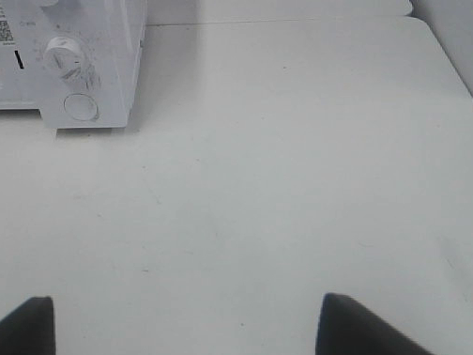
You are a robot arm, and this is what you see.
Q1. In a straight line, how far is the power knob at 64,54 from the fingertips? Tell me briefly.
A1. Something like 37.4 centimetres.

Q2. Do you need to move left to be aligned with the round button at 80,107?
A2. yep

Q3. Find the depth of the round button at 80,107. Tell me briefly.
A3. 49.9 centimetres or so.

